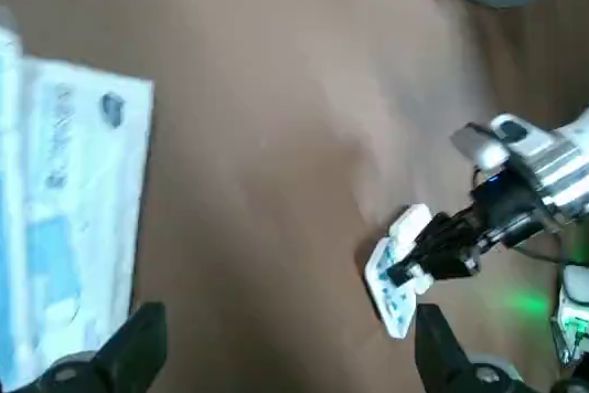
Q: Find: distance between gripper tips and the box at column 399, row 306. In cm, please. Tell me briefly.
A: roughly 42.0 cm
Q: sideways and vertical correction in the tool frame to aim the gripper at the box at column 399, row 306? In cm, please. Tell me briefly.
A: You'd move 10.8 cm right and 16.9 cm down.
